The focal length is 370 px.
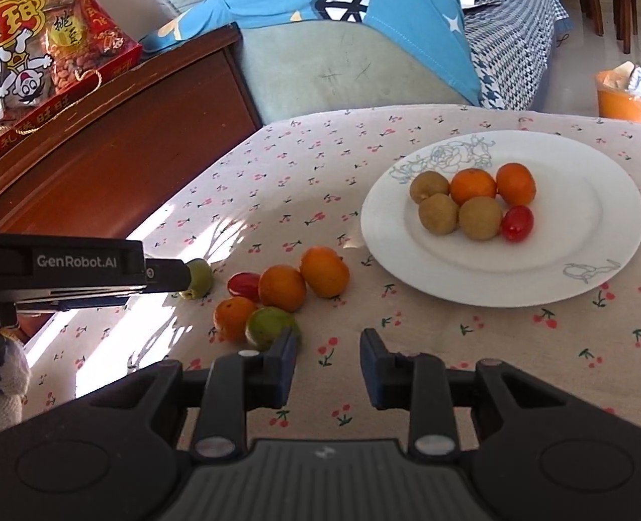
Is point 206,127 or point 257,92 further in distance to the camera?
point 257,92

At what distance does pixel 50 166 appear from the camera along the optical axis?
31.9cm

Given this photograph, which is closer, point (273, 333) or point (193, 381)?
point (193, 381)

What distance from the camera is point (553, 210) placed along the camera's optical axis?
22.1 centimetres

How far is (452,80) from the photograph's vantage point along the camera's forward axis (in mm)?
365

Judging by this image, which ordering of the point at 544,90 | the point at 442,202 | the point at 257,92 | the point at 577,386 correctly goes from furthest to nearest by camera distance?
the point at 544,90 → the point at 257,92 → the point at 442,202 → the point at 577,386

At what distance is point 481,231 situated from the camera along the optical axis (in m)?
0.22

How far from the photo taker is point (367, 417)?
0.557 ft

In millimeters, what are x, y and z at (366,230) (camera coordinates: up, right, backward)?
(21, 32, -256)

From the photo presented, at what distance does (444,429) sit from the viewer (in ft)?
0.20

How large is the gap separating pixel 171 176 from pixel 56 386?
0.30 m

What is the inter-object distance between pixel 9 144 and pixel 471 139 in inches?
24.73

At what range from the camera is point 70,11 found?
1.342 feet

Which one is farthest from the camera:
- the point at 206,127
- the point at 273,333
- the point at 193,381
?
the point at 206,127

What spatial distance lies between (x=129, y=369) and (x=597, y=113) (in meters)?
1.35

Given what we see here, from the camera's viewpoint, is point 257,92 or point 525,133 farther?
point 257,92

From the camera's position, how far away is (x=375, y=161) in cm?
36.1

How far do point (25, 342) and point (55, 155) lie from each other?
217mm

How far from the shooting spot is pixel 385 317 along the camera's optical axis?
0.21 meters

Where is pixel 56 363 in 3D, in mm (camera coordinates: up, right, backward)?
(-98, -246, -276)

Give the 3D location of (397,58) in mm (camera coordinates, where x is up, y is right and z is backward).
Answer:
(229, 87, -375)

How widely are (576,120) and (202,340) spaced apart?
0.40 meters

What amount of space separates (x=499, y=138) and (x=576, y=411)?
0.980 feet
